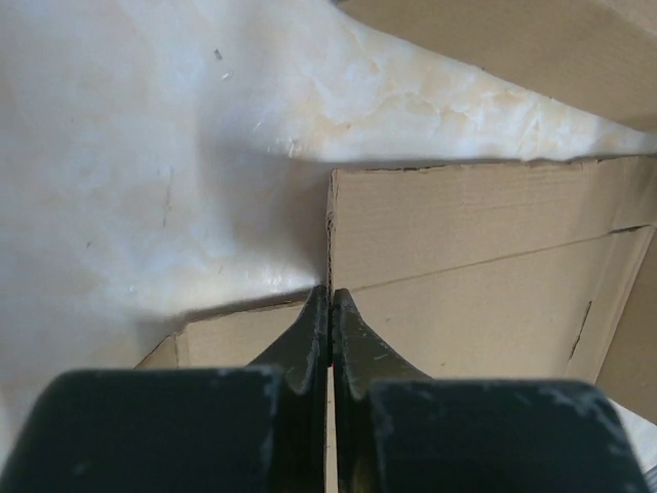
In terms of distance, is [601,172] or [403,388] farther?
[601,172]

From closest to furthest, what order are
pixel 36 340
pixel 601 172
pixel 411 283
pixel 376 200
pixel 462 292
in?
pixel 36 340
pixel 376 200
pixel 411 283
pixel 462 292
pixel 601 172

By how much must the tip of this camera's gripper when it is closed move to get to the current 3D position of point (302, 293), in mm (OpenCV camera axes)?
(-16, 2, 38)

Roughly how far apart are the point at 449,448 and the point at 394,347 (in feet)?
0.660

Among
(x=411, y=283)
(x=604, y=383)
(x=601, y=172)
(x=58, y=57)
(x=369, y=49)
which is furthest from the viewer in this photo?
(x=604, y=383)

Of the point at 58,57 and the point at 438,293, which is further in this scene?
the point at 438,293

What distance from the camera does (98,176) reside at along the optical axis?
13.0cm

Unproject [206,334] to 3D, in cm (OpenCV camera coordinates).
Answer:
(-5.4, 3.7, 17.1)

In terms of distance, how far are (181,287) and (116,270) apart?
0.079 ft

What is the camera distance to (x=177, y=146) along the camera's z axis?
139mm

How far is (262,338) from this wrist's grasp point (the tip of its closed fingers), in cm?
5.8

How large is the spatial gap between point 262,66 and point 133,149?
0.174ft

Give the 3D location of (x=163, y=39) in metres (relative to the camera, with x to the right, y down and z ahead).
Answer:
(-0.054, -0.065, 0.125)

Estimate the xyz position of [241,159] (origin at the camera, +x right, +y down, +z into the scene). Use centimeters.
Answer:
(-3.5, -3.3, 15.1)

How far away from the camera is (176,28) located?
0.126 metres

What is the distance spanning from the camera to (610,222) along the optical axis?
11.60 inches

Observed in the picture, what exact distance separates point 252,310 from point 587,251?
253 mm

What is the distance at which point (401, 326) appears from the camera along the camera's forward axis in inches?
8.74

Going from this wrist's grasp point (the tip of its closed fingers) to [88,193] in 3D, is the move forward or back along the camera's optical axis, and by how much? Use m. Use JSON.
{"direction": "back", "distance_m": 0.018}

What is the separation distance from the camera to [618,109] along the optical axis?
0.758 feet

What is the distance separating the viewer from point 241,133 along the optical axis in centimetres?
14.8

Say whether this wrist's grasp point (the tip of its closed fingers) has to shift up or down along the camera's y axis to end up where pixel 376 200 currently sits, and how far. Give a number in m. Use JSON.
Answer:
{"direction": "up", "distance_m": 0.040}

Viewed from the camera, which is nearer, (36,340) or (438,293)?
(36,340)

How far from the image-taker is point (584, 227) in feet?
0.917

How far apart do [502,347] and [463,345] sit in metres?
0.044

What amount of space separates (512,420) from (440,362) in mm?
235

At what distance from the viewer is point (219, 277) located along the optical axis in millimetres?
164
